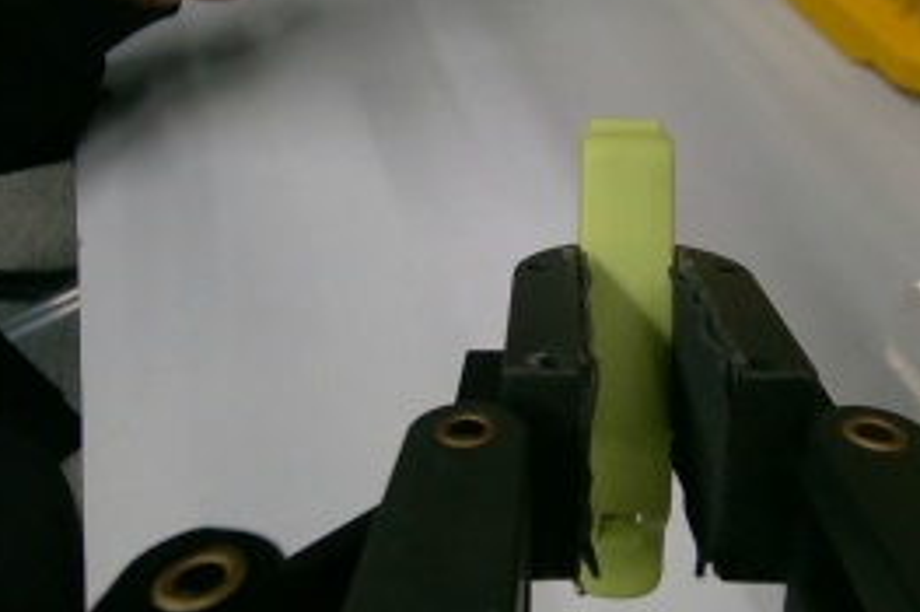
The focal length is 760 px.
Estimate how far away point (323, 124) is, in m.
0.349
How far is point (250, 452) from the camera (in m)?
0.266
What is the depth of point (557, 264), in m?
0.093
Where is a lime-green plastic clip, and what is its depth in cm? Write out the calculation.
Position in the image: (627, 145)
Edge pixels: (627, 120), (627, 596)
Size in the image = 596 - 120 = 476 px
Actual size ≈ 5.9 cm
Depth = focal length * actual size / size in the image = 760 * 5.9 / 476 = 9.4 cm
